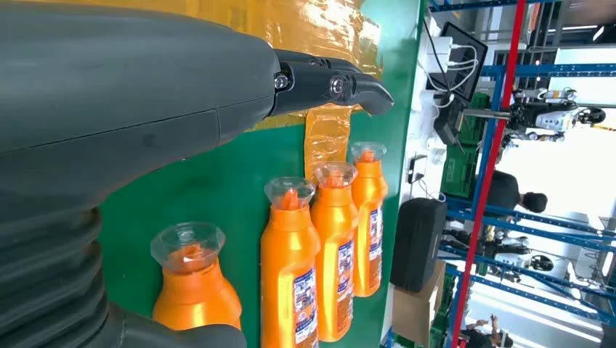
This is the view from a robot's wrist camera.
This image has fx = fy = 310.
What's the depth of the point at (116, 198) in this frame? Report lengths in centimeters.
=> 20.5 cm.
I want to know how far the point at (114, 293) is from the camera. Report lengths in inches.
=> 8.5 in.
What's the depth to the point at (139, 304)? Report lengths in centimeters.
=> 23.7 cm.
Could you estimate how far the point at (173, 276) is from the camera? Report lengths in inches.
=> 9.2 in.
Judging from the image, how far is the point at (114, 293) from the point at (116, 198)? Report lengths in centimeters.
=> 6.9 cm.
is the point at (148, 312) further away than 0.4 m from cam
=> No.
